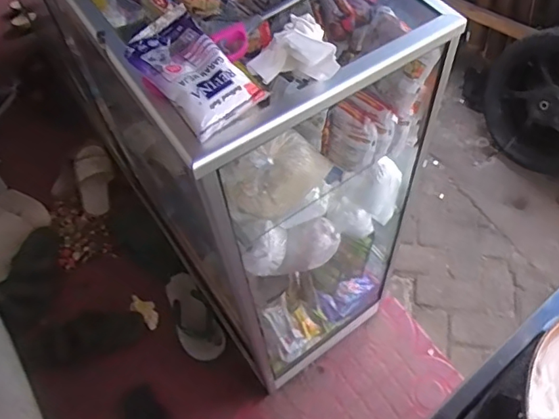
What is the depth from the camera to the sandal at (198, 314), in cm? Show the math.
Edges: (170, 278), (214, 360)
Physical span across the line of sight ≈ 25.4 cm
Span in the image = √((214 − 170)² + (360 − 278)²) = 93 px
Focal length ≈ 510 px
Depth = focal length × physical span ÷ span in the image = 510 × 25.4 ÷ 93 = 139.3 cm
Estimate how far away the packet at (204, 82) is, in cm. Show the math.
Edges: (149, 24), (235, 118)
Physical span across the line of sight ≈ 13.4 cm
Span in the image = √((235 − 149)² + (118 − 24)²) = 127 px
Depth = focal length × physical span ÷ span in the image = 510 × 13.4 ÷ 127 = 53.8 cm
